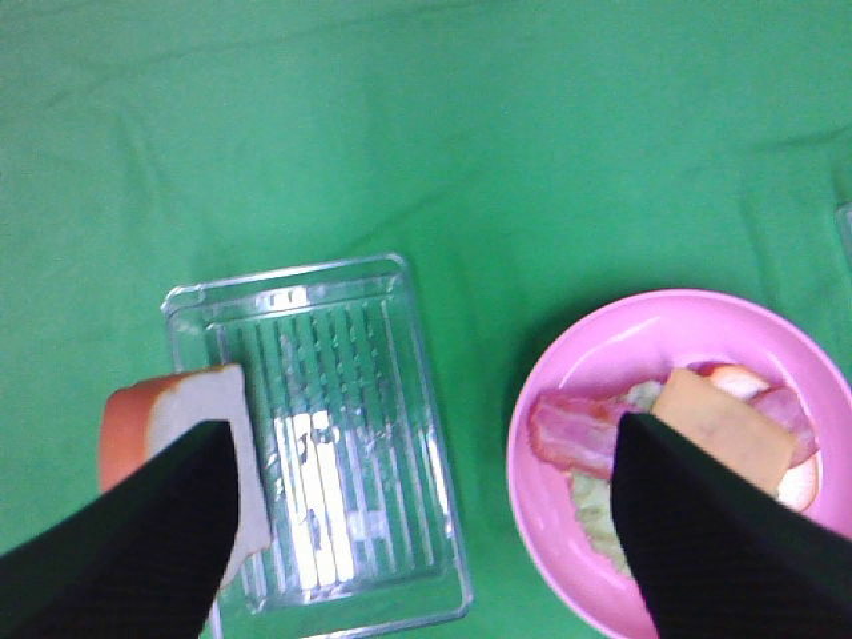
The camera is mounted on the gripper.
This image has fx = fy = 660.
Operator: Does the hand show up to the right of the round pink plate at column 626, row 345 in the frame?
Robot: No.
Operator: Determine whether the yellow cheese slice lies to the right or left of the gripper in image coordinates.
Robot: Right.
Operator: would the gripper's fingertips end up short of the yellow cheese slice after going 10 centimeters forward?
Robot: Yes.
